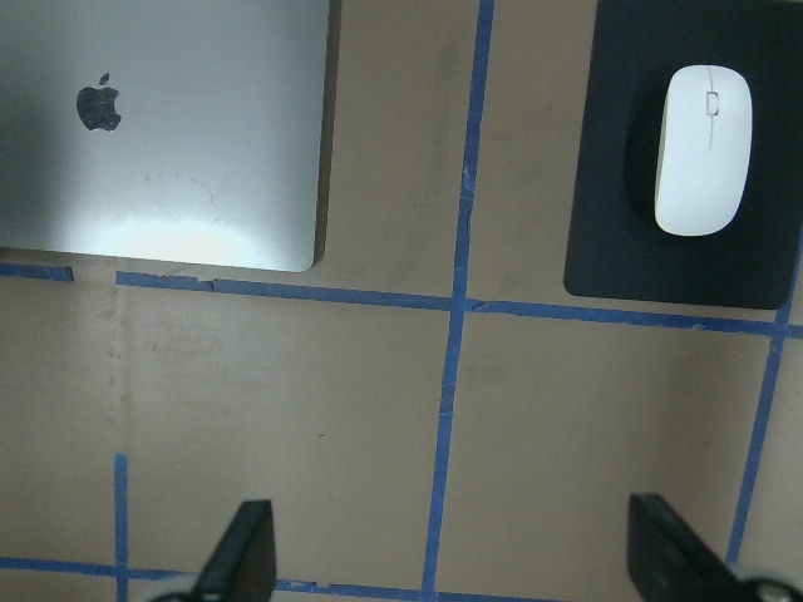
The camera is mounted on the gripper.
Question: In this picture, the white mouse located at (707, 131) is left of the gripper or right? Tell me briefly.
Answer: Right, that's it.

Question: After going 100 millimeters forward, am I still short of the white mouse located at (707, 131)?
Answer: yes

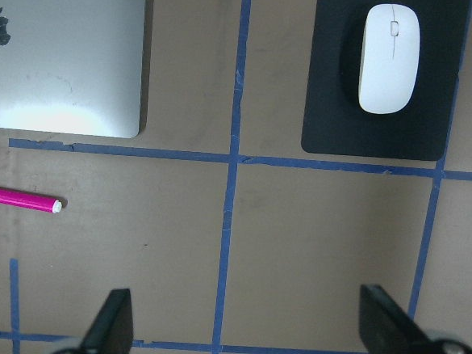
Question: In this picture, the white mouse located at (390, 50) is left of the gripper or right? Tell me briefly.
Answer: Right, that's it.

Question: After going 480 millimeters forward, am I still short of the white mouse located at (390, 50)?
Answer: no

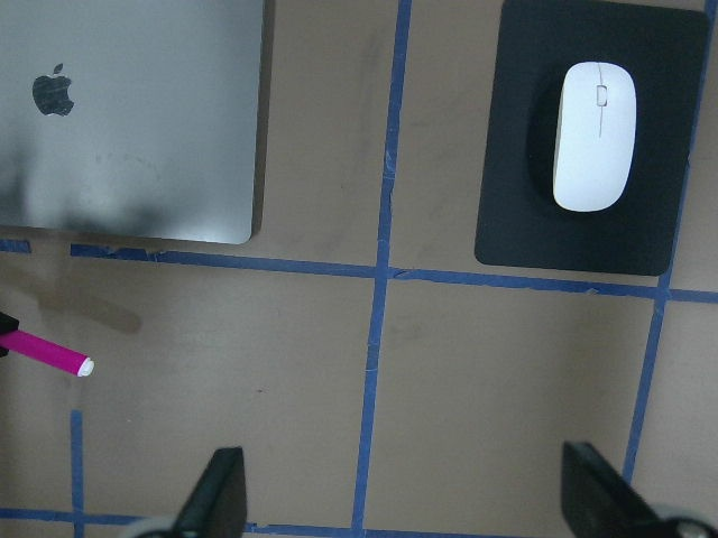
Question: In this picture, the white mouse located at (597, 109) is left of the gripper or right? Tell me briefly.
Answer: Right, that's it.

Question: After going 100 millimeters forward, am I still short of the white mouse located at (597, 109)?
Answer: yes

